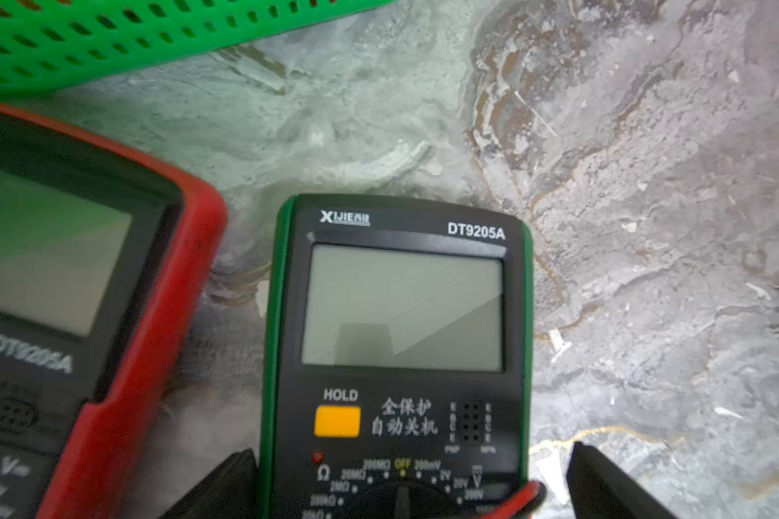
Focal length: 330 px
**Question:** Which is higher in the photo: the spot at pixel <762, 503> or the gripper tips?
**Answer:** the gripper tips

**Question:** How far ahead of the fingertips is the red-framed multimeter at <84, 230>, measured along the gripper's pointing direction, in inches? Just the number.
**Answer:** 1

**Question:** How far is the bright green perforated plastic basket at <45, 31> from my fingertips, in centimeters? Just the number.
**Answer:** 16

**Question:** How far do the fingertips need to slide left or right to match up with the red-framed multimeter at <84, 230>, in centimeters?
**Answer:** 9 to the left

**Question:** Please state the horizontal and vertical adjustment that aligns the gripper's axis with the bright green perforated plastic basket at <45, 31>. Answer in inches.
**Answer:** 4 to the left and 4 up

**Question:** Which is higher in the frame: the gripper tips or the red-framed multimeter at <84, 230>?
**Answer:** the red-framed multimeter at <84, 230>

